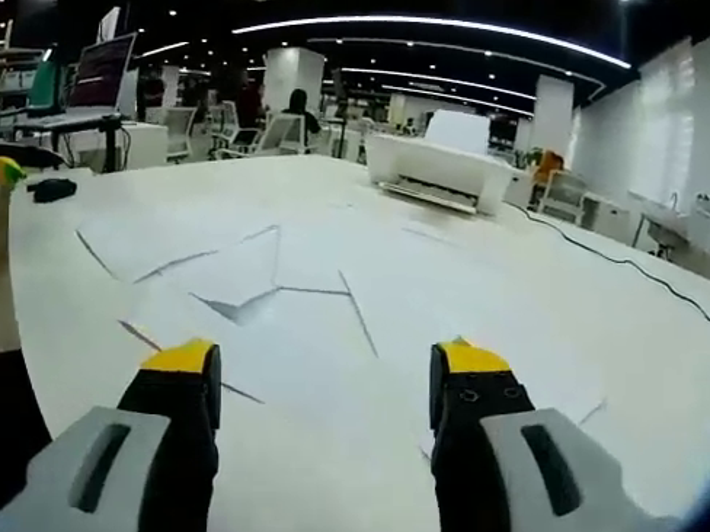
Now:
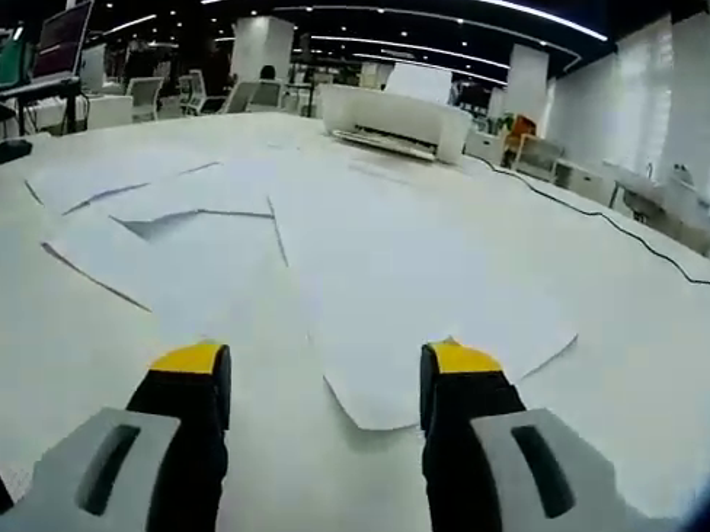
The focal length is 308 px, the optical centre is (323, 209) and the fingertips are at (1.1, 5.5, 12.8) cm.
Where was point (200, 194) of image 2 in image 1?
[271, 265]
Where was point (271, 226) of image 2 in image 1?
[350, 305]
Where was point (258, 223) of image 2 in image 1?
[334, 300]
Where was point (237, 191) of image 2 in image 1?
[306, 262]
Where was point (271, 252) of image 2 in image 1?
[354, 331]
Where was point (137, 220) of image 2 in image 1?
[217, 297]
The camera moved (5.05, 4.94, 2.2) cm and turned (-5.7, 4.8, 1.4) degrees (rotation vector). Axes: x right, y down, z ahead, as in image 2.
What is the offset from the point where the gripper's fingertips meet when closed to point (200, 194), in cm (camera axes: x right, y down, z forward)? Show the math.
Same point in image 1: (271, 265)
Lens distortion: too large to triangulate
Estimated depth ≈ 32.8 cm
Right of the camera ≈ -13.9 cm
Down from the camera ≈ -1.8 cm
From the fingertips = (right, down, depth) − fingertips = (-13.9, -1.8, 32.8) − (1.1, 5.5, 12.8) = (-15.0, -7.3, 20.0) cm
Would the fingertips close on that exact spot? no
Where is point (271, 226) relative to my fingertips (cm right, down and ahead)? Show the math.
Same point in image 1: (350, 305)
Lens distortion: small
With the camera's turn undone = (350, 305) rotated by (5.7, -4.8, -1.4) degrees = (326, 272)
Parallax in x = 326 − 271 = 55 px
Pixels from centre = 326 − 323 = 3 px
Depth = (focal length × move right − pixels from centre × move ahead) ÷ parallax = (308 × 5.05 − 3 × 2.2) ÷ 55 = (1555.4 − 6.6) ÷ 55 = 1548.8 ÷ 55 = 28.2 cm
Right of the camera = (x − centre x) × depth ÷ focal length = (271 − 323) × 28.2 ÷ 308 = -4.8 cm
Down from the camera = (y − centre y) × depth ÷ focal length = (226 − 209) × 28.2 ÷ 308 = 1.6 cm
From the fingertips = (right, down, depth) − fingertips = (-4.8, 1.6, 28.2) − (1.1, 5.5, 12.8) = (-5.9, -3.9, 15.4) cm
Would the fingertips close on that exact spot? no
